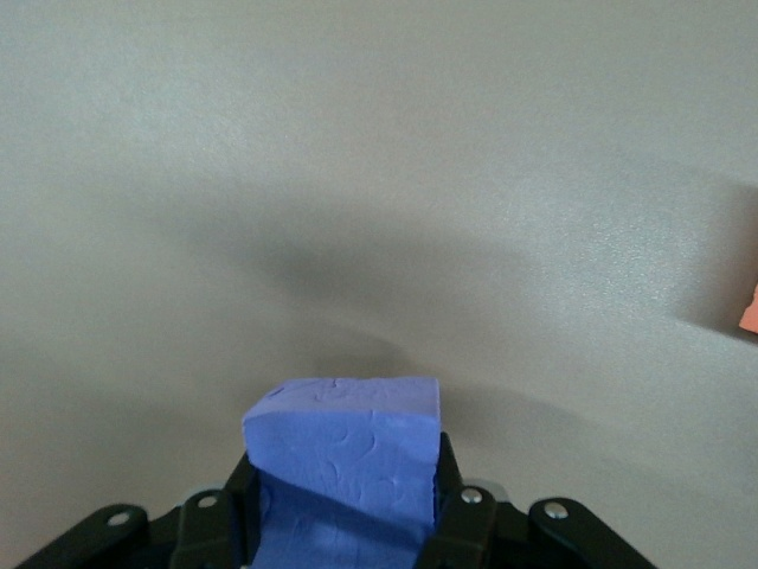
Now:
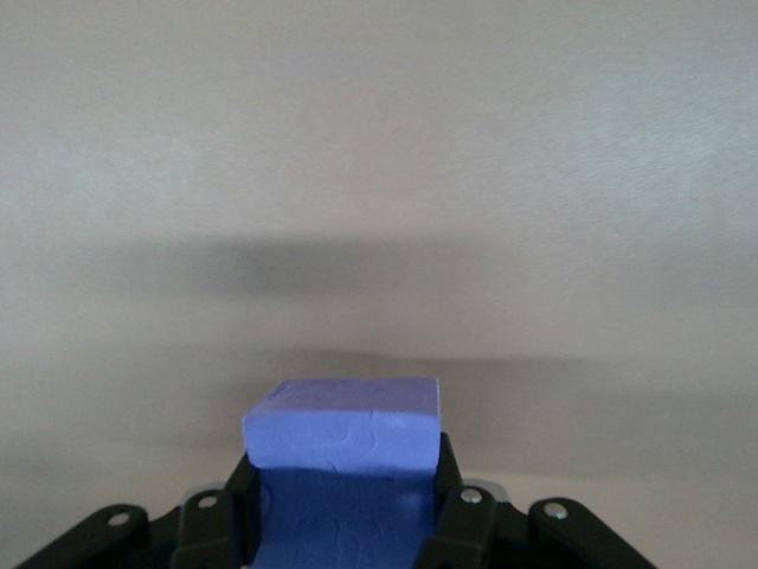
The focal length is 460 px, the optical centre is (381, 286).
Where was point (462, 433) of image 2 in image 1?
[177, 470]
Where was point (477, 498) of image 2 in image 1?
on the gripper
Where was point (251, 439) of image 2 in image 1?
moved
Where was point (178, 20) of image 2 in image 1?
[60, 35]
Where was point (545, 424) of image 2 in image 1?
hidden
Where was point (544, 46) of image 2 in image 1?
[330, 174]
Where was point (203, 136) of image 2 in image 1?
[51, 140]
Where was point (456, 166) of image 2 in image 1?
[235, 245]
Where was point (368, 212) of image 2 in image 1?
[158, 256]
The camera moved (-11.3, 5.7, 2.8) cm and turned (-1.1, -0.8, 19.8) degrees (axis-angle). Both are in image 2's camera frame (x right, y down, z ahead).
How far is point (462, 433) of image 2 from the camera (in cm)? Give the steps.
Same point in image 1: (177, 470)
Lens distortion: small
Without the rotation = (177, 470) rotated by (1.1, 0.8, -19.8) degrees = (258, 515)
Shift in x = 258 - 462 = -204 px
Pixels from centre = 258 - 381 = -123 px
Depth = (focal length * move right - pixels from centre * move ahead) / shift = (460 * (-11.3) - (-123) * 2.8) / (-204) = (-5198 - (-344.4)) / (-204) = -4853.6 / (-204) = 23.8 cm
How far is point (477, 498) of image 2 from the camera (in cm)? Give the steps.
Same point in image 1: it moves with the camera, so can't triangulate
Estimated depth ~ 11.3 cm
